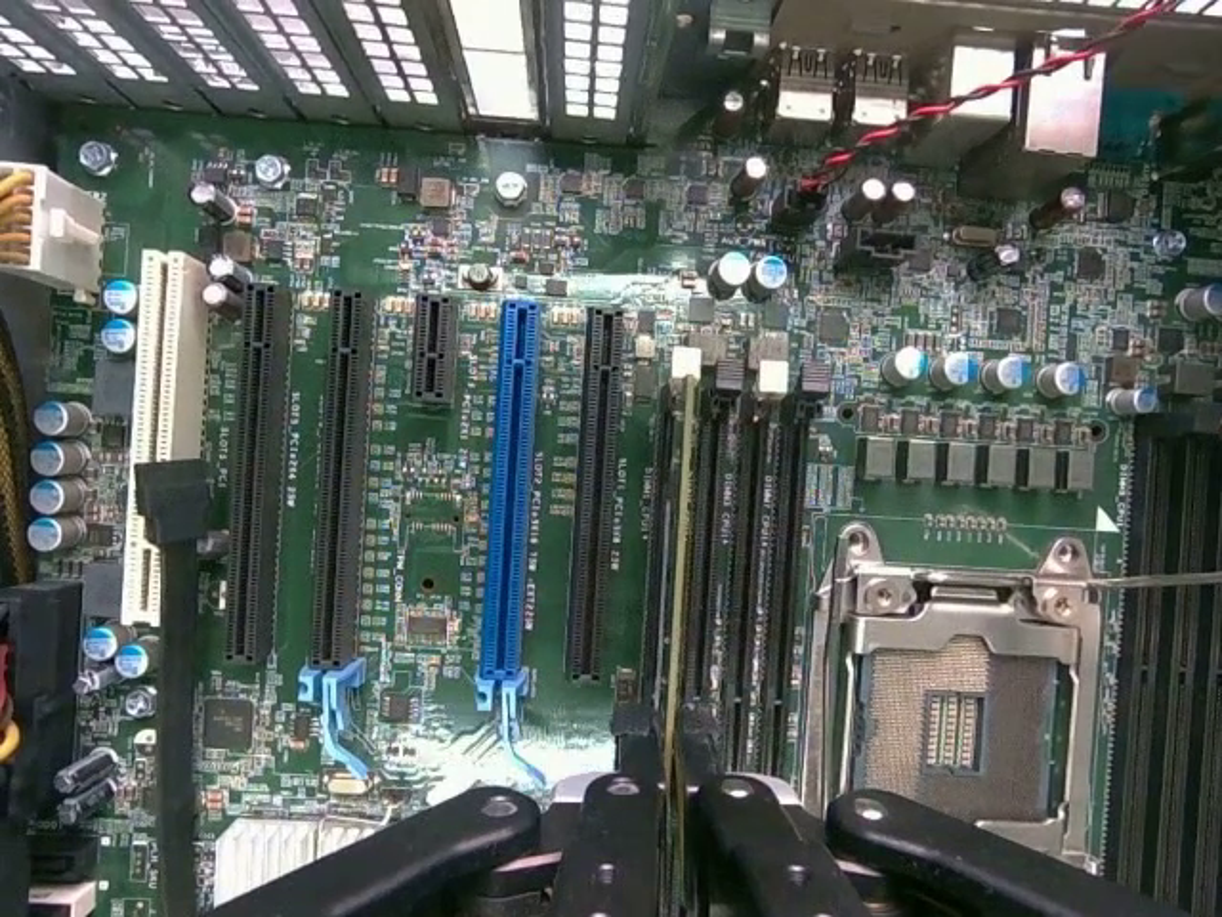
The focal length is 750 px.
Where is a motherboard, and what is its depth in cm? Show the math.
Position in the image: (569, 438)
Opposite edges: (73, 511), (1124, 557)
Apparent size = √((1124 - 73)² + (557 - 511)²) = 1052 px
Actual size ≈ 26.7 cm
Depth = focal length × actual size / apparent size = 750 × 26.7 / 1052 = 19.0 cm
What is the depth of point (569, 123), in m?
0.18
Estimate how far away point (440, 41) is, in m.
0.15
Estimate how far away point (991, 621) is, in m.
0.19
